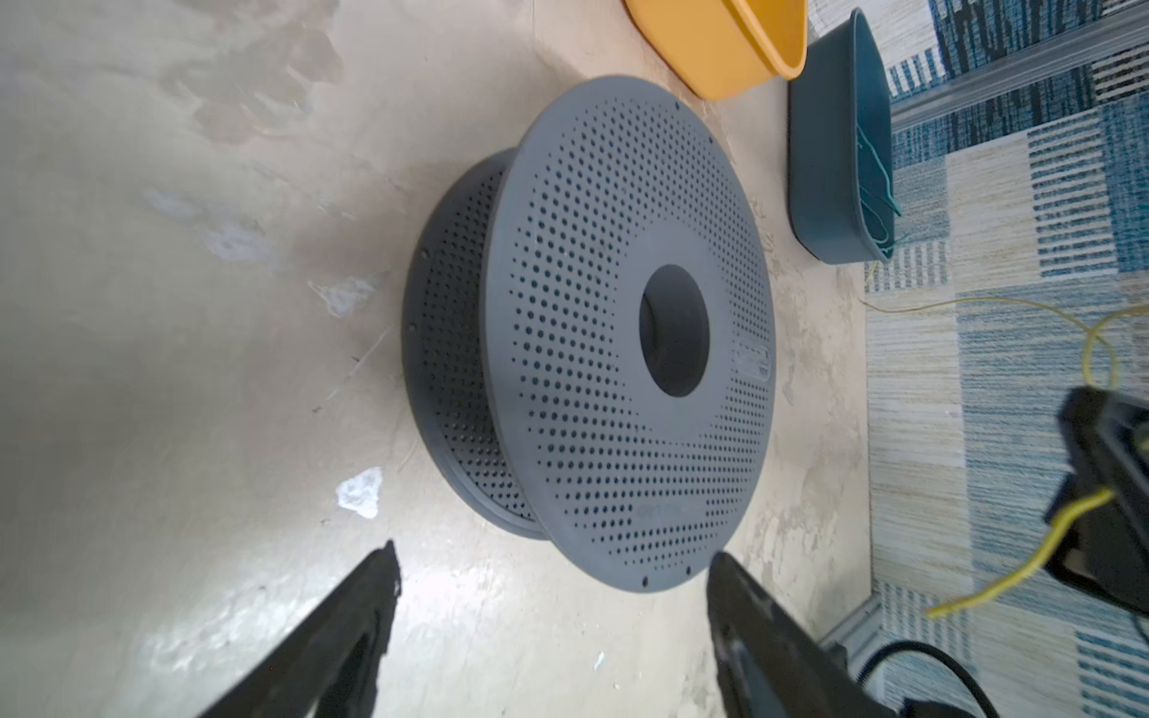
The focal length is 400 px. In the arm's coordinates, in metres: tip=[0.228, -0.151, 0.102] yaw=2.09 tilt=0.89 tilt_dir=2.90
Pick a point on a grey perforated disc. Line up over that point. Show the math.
Grey perforated disc: at (636, 462)
Where the gripper would land: (401, 507)
Error right in the image ~ 0.063 m
Error up in the image ~ 0.017 m
Image right, in the arm's axes = (cos(yaw), sin(yaw)) = (cos(2.09), sin(2.09)) = (-0.496, 0.868)
Image up, in the arm's axes = (-sin(yaw), cos(yaw)) = (-0.868, -0.496)
Move = error right * image right + error up * image up = 0.063 * (-0.496, 0.868) + 0.017 * (-0.868, -0.496) = (-0.046, 0.046) m
Target = tip + move = (0.228, -0.151) + (-0.046, 0.046) = (0.182, -0.105) m
Distance to move = sqrt((-0.046)**2 + 0.046**2) = 0.065 m
Lined up to begin with (within 0.02 m)? 0.065 >= 0.02, so no
